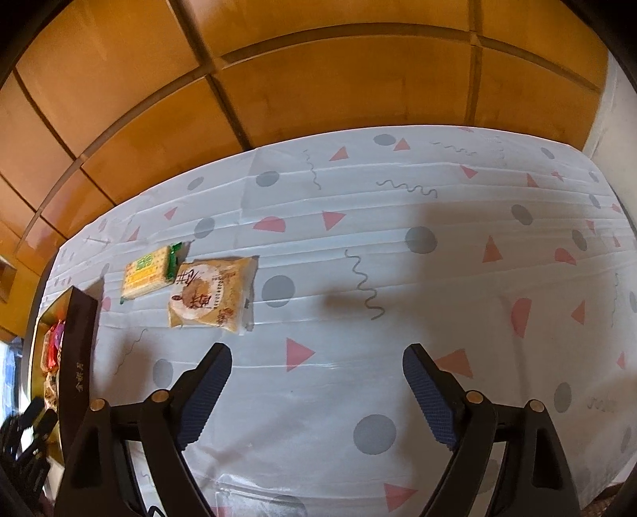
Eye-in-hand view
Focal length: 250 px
Ranking the spot at x=515, y=335 and the spot at x=210, y=93 by distance from the camera, which comes out farther? The spot at x=210, y=93
Which of the two, the spot at x=349, y=267 or the spot at x=240, y=385, is further from the camera? The spot at x=349, y=267
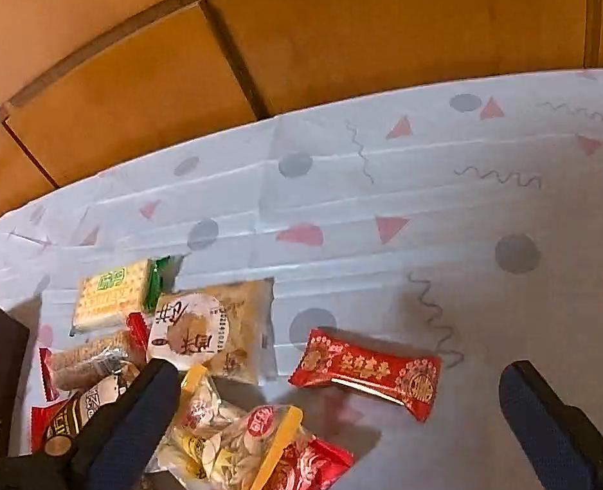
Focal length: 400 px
Ranking the spot at x=204, y=469 and the spot at x=203, y=67 by distance from the camera, which comes out farther? The spot at x=203, y=67
Which of the two, the spot at x=358, y=286 or the spot at x=366, y=480, is further from the camera? The spot at x=358, y=286
